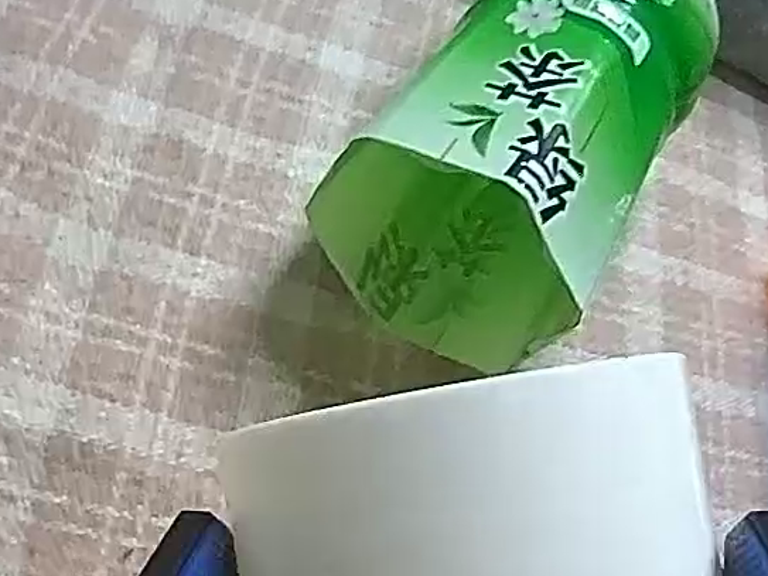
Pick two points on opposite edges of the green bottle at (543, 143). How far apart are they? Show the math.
Actual size ≈ 5.3 cm
Edges: (436, 55), (629, 214)
Apparent size = sqrt((629 - 436)^2 + (214 - 55)^2) = 250 px
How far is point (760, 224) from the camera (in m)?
0.285
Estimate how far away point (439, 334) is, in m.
0.192
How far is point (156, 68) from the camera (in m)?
0.201
